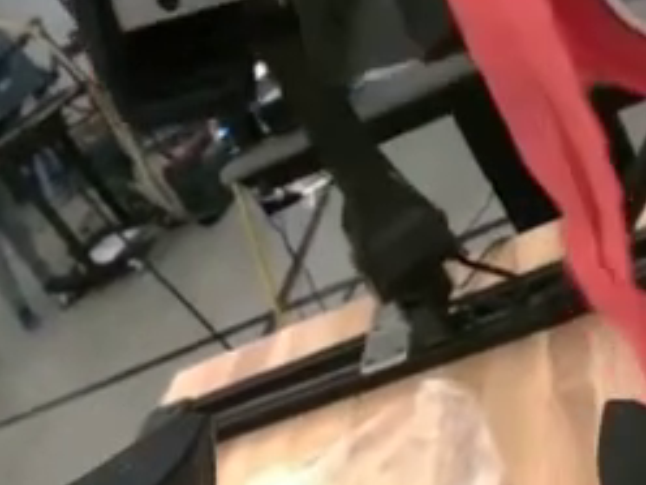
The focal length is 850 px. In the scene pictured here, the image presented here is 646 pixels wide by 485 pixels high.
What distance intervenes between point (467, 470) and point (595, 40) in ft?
1.812

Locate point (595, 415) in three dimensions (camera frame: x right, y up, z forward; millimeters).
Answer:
(205, -131, 626)

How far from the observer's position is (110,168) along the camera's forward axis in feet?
15.755

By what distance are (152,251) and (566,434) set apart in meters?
4.340

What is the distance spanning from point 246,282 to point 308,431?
116.00 inches

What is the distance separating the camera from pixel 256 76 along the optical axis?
0.825ft

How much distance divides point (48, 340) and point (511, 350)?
4142 mm

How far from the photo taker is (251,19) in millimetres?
237

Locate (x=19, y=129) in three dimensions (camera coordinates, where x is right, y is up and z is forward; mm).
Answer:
(-1568, 578, 4414)

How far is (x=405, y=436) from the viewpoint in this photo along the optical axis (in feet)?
2.298

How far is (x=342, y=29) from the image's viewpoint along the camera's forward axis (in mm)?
223

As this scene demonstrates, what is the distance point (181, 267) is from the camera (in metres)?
4.390

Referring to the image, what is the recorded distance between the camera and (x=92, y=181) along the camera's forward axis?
478.3 cm

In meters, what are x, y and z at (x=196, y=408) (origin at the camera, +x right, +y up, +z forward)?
(-0.144, -0.189, 0.953)

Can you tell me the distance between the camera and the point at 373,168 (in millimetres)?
706

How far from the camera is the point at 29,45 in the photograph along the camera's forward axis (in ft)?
15.105
